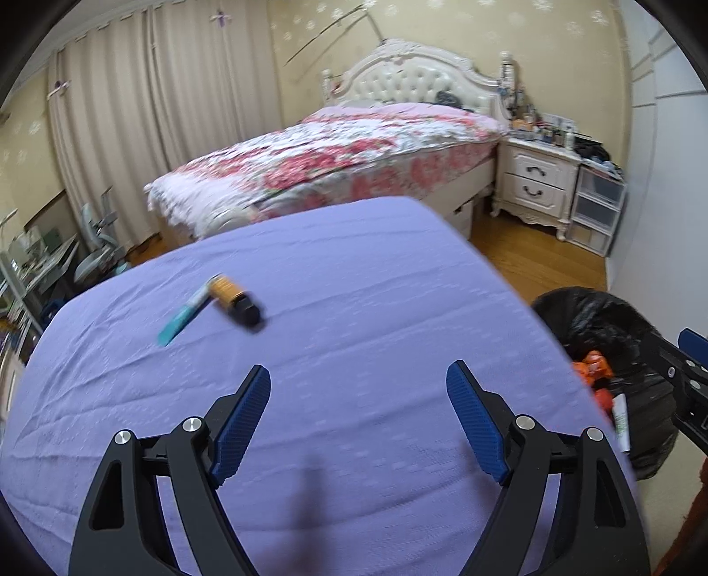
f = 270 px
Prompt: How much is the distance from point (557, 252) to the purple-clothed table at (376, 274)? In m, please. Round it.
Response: about 1.56 m

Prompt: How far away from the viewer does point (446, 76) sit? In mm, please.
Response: about 1459 mm

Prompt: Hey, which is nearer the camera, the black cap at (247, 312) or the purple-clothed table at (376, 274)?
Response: the black cap

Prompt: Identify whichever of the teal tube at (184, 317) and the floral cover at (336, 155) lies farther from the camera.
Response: the floral cover

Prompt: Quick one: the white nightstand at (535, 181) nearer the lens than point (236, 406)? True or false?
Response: false

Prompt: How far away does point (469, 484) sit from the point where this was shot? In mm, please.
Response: about 104 mm

